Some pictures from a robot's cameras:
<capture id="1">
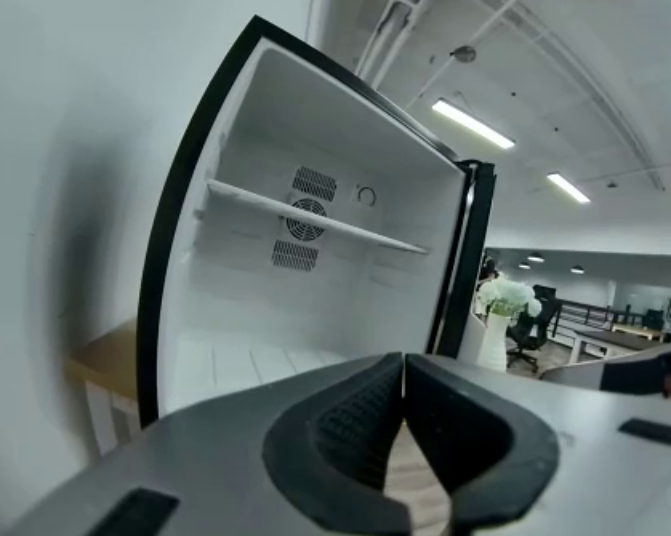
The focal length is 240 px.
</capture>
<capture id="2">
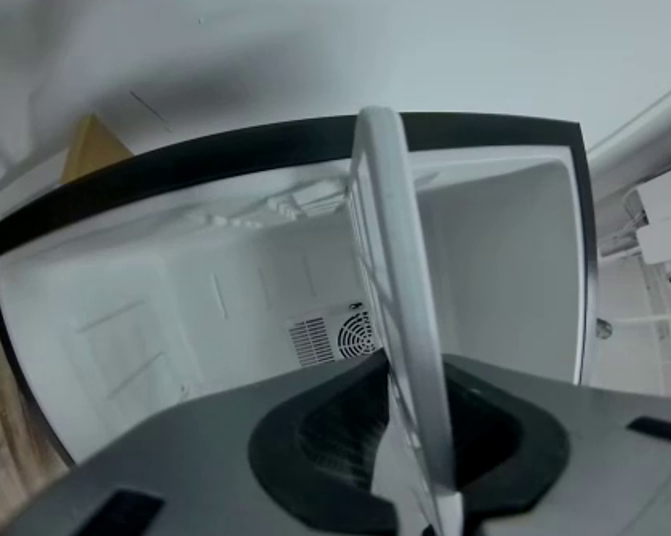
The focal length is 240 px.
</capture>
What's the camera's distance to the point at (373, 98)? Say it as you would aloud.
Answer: Thirteen inches
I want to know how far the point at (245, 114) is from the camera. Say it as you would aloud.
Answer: Thirteen inches
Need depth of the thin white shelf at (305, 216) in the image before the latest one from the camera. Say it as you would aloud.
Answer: Twelve inches
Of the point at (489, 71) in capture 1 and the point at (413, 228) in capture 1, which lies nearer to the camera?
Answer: The point at (413, 228) in capture 1
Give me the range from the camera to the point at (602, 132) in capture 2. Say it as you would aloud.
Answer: Seventeen inches
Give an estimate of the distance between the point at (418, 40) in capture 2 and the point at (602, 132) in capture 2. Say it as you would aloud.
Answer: Thirty-five inches
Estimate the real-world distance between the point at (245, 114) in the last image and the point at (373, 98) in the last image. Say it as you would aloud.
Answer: Eight inches
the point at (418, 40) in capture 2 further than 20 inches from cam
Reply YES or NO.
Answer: NO
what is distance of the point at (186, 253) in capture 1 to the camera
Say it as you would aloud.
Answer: Ten inches
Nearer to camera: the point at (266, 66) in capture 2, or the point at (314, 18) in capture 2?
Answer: The point at (314, 18) in capture 2
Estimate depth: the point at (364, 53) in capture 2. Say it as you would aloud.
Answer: Ten inches
